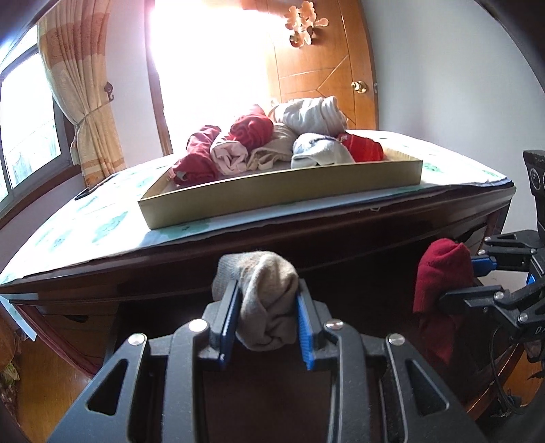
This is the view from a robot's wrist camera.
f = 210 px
Along the camera's viewing axis, the full tray at (x=272, y=191) is eighteen centimetres out.
Seen from the camera, pixel (x=174, y=240) lies at a depth of fifteen centimetres.
Out of the table at (x=102, y=218) and the beige rolled underwear at (x=264, y=300), the one further from the camera is the table.
A string stretched from the beige rolled underwear at (x=264, y=300) to the table at (x=102, y=218) would measure twenty-nine centimetres.
Comparing pixel (x=202, y=195) and pixel (x=184, y=64), the more distant object is pixel (x=184, y=64).
Of pixel (x=247, y=332) and pixel (x=208, y=255), the camera is closer to pixel (x=247, y=332).
The camera depth at pixel (x=173, y=103) is one hundred five centimetres.
Going straight from pixel (x=184, y=64) to the full tray at (x=272, y=191) covers one hundred forty-two centimetres.
